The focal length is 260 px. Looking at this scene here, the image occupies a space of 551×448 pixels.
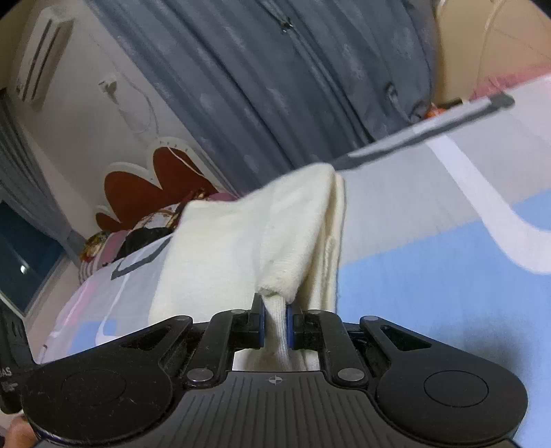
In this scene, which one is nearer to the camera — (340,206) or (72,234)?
(340,206)

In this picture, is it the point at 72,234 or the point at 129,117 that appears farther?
the point at 72,234

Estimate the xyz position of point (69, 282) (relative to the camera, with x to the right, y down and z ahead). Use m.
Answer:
(-1.697, 0.362, 1.561)

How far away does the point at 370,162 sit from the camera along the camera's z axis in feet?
0.804

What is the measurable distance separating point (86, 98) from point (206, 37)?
1.003 metres

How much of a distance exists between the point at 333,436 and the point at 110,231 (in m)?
2.028

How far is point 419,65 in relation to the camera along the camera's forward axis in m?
0.663

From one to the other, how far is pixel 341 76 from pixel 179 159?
937mm

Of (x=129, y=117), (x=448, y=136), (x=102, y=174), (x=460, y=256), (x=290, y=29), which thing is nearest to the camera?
(x=460, y=256)

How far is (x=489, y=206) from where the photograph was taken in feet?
0.428

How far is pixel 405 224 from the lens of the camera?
0.169 meters

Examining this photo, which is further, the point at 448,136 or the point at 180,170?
the point at 180,170

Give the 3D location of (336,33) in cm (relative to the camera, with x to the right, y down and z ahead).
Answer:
(22.0, -75.0, 69.2)

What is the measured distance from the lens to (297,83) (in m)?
0.929

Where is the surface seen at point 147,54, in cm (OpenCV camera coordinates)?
(-60.7, -86.7, 85.5)

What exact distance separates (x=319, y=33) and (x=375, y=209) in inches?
35.32

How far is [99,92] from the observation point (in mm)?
1091

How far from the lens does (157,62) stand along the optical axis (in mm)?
882

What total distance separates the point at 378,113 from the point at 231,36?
68.1 centimetres

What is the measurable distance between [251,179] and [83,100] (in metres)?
1.307

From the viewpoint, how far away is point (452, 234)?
5.47 inches

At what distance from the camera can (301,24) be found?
0.718 m

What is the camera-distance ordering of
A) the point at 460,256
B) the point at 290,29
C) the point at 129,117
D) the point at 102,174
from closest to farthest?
the point at 460,256 → the point at 290,29 → the point at 129,117 → the point at 102,174
